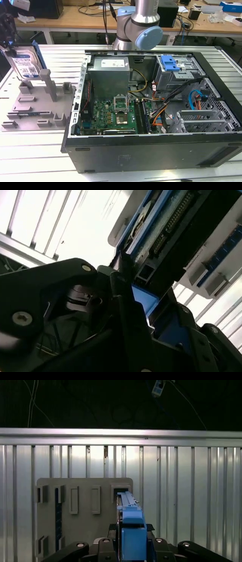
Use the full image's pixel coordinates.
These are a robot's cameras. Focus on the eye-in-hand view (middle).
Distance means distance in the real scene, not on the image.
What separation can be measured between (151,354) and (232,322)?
0.385 metres

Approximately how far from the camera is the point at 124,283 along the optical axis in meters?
0.113

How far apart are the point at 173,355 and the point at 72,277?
2.19 inches

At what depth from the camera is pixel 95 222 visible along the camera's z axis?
0.326 metres

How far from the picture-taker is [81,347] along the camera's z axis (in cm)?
7.2

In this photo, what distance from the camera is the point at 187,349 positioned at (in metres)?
0.090

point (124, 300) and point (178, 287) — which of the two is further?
point (178, 287)

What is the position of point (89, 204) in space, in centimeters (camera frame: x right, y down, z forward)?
(-4.5, -11.2, 31.4)

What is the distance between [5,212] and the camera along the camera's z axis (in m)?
0.329

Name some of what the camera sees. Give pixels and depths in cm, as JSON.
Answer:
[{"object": "disk", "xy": [187, 219], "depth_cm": 10.9}]

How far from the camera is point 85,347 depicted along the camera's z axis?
0.073 m

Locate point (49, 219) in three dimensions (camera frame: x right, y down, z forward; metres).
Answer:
(-0.110, -0.094, 0.329)

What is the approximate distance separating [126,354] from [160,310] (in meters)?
0.070

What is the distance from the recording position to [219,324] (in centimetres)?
39.7

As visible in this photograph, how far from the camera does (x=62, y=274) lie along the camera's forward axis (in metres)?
0.096

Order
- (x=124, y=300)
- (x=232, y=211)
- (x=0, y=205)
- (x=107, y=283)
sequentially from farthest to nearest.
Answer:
(x=0, y=205), (x=232, y=211), (x=107, y=283), (x=124, y=300)

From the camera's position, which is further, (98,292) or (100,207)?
(100,207)
